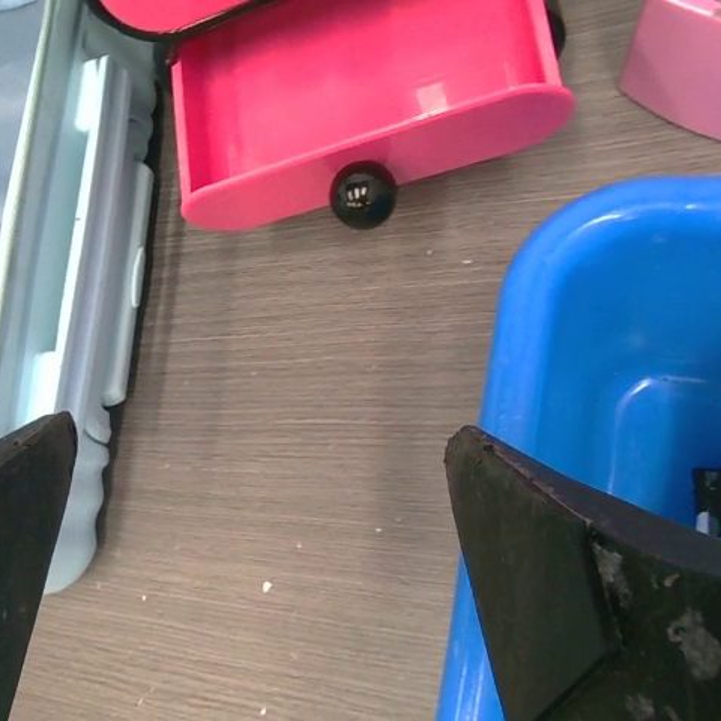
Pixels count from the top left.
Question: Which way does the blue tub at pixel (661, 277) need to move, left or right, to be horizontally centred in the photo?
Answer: left

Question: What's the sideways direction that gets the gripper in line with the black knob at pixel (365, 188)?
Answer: right

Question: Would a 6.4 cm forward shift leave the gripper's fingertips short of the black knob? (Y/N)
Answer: Y

